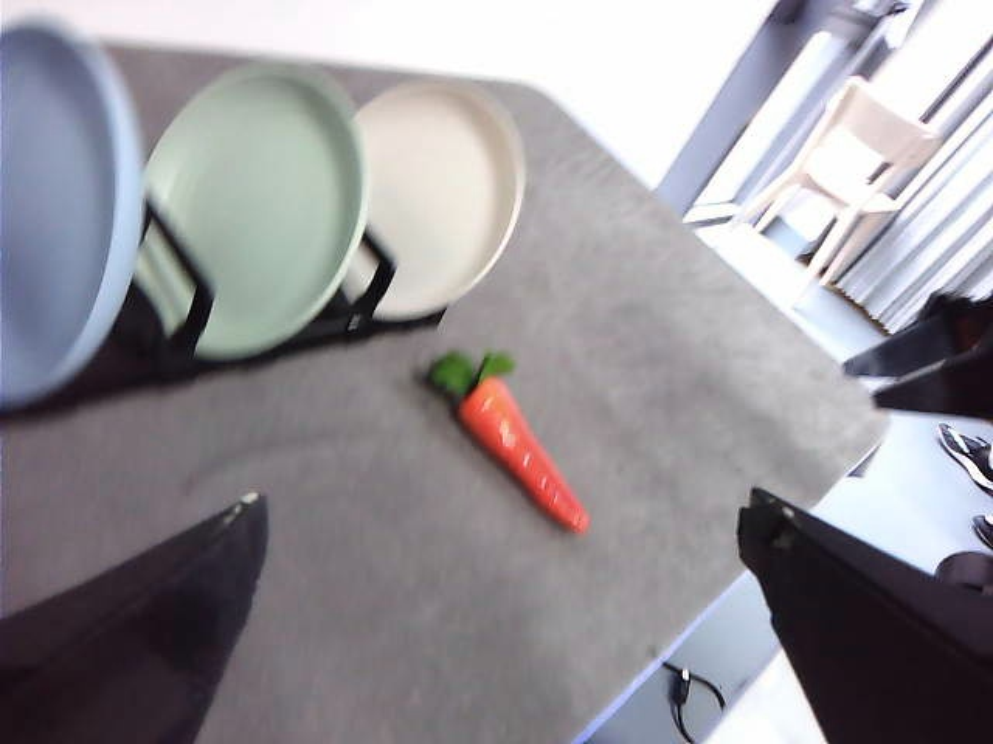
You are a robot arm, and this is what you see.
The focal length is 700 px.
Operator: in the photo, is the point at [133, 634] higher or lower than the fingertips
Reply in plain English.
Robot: The point at [133, 634] is lower in the photo.
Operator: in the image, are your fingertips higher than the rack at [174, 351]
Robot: No.
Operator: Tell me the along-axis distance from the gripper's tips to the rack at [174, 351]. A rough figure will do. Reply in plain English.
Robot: About 33 cm.
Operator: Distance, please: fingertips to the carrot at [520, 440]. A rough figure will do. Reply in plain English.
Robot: 42 cm away.
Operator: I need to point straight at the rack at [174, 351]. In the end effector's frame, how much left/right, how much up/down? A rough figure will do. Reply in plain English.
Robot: The sideways and vertical offset from the gripper's axis to the rack at [174, 351] is 22 cm to the left and 8 cm down.
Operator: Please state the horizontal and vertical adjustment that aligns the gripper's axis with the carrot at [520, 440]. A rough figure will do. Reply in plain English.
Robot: Shift 1 cm to the right and 17 cm down.
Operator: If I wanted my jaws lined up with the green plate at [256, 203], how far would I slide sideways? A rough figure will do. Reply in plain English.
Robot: Close to 18 cm to the left.
